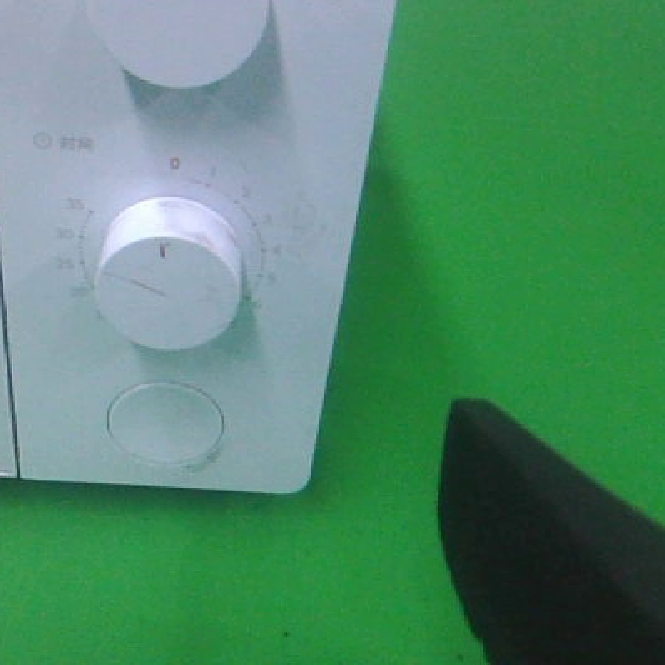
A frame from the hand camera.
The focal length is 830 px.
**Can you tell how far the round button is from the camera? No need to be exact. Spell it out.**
Two hundred fifty-two millimetres.

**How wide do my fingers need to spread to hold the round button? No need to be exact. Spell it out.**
Thirty-five millimetres.

